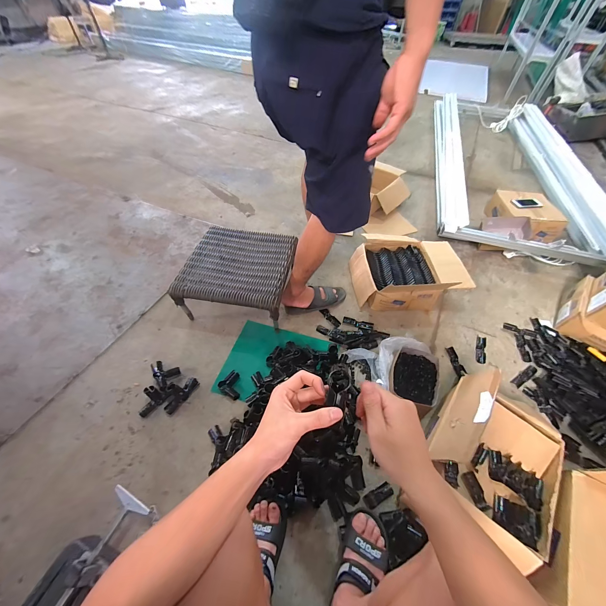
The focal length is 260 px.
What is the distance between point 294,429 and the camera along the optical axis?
0.32 m

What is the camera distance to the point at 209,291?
924mm

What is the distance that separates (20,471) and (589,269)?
2.33 metres

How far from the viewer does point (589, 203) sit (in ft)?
4.52

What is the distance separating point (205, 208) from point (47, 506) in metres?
1.44

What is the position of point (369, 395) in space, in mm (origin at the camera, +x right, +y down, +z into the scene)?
(88, 122, 336)

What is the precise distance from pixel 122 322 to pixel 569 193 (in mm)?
2511

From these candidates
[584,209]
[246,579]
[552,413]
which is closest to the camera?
[246,579]

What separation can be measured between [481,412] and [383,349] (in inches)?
13.81

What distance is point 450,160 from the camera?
159.7 cm

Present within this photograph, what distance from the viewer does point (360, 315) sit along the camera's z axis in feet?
3.65

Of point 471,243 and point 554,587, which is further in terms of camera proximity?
point 471,243

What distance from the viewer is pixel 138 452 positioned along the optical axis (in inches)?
30.38

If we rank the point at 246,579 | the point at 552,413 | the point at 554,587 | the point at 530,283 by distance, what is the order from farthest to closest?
the point at 530,283 → the point at 552,413 → the point at 554,587 → the point at 246,579

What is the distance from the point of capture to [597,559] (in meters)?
0.54

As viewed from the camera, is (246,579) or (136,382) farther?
(136,382)

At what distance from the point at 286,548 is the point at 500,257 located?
1561 mm

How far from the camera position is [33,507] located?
0.68 metres

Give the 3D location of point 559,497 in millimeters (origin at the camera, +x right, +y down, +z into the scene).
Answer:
(631, 477, 627)

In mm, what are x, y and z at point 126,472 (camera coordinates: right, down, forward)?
(-502, 482, 726)

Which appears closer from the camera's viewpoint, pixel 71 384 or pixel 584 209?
pixel 71 384

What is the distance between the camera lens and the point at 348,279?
4.155ft

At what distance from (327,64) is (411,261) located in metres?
0.88
